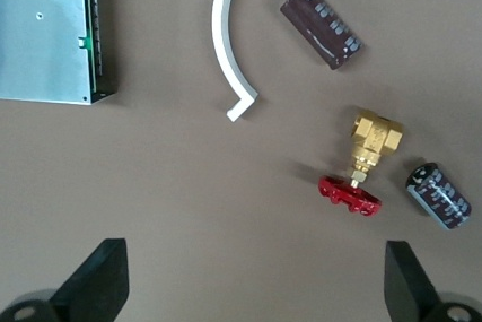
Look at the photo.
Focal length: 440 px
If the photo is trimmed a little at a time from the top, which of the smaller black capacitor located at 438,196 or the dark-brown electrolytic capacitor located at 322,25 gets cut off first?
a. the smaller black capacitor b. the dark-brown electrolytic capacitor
b. the dark-brown electrolytic capacitor
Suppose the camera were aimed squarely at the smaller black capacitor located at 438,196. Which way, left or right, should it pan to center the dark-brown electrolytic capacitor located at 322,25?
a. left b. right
a. left
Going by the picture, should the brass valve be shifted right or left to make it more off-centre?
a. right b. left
a. right
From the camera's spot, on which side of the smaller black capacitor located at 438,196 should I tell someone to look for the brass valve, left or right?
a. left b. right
a. left
